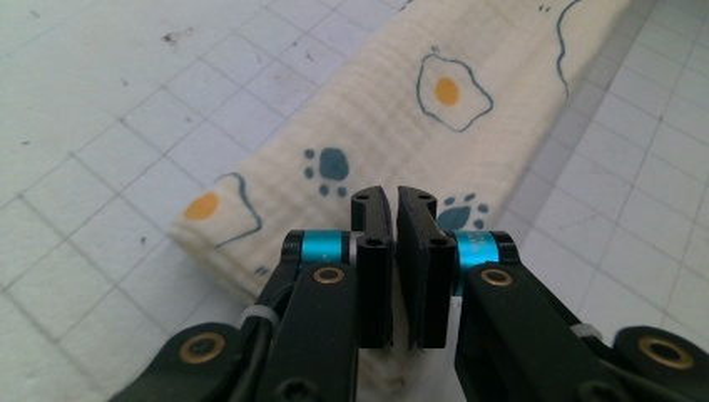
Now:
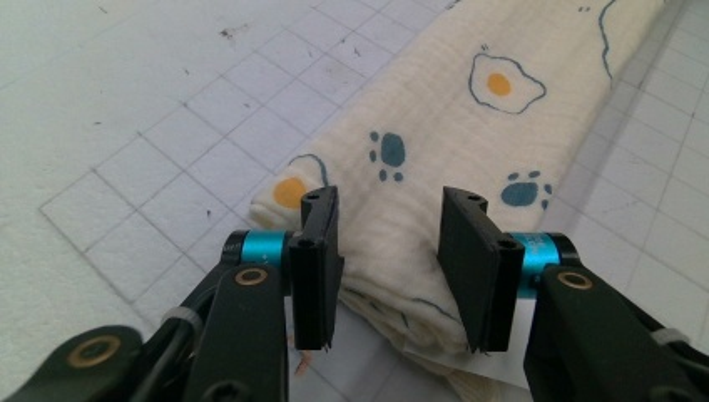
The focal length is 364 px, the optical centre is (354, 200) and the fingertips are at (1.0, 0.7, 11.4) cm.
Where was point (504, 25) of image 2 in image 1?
[458, 25]
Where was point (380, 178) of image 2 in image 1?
[320, 193]
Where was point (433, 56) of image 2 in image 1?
[376, 62]
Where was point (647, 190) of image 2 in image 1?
[608, 202]
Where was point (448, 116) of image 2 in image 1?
[393, 126]
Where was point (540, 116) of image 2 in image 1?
[484, 133]
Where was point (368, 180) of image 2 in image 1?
[303, 194]
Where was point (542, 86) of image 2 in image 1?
[490, 99]
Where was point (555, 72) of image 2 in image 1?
[506, 83]
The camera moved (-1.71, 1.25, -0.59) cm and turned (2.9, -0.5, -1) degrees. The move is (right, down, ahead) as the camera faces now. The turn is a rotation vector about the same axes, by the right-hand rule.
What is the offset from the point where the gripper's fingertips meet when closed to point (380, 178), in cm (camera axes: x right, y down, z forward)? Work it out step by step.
Match in image 1: (320, 193)
Lens distortion: small
Without the rotation = (320, 193) rotated by (-2.9, 0.5, 1) degrees = (323, 211)
Disparity in x = 323 - 380 = -57 px
Pixels from centre = 323 - 354 = -31 px
Depth = (focal length · move right - pixels from centre · move ahead) / disparity = (364 · (-1.71) - (-31) · (-0.59)) / (-57) = (-622.44 - 18.29) / (-57) = -640.73 / (-57) = 11.2 cm
Right of the camera = (x - centre x) · depth / focal length = (380 - 354) · 11.2 / 364 = 0.8 cm
Down from the camera = (y - centre y) · depth / focal length = (178 - 200) · 11.2 / 364 = -0.7 cm
From the fingertips = (right, down, depth) - fingertips = (0.8, -0.7, 11.2) - (1.0, 0.7, 11.4) = (-0.2, -1.4, -0.2) cm
If I closed now, would that point be between the fingertips? maybe
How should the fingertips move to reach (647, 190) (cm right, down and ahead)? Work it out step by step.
Match in image 1: (608, 202)
Lens distortion: small
Without the rotation = (608, 202) rotated by (-2.9, 0.5, 1) degrees = (613, 225)
Disparity in y = 225 - 190 = 35 px
Pixels from centre = 225 - 200 = 25 px
Depth = (focal length · move down - pixels from centre · move ahead) / disparity = (364 · 1.25 - 25 · (-0.59)) / 35 = (455 - (-14.75)) / 35 = 469.75 / 35 = 13.4 cm
Right of the camera = (x - centre x) · depth / focal length = (647 - 354) · 13.4 / 364 = 10.8 cm
Down from the camera = (y - centre y) · depth / focal length = (190 - 200) · 13.4 / 364 = -0.4 cm
From the fingertips = (right, down, depth) - fingertips = (10.8, -0.4, 13.4) - (1.0, 0.7, 11.4) = (9.8, -1.1, 2.0) cm
If I closed now, would that point be between the fingertips? no
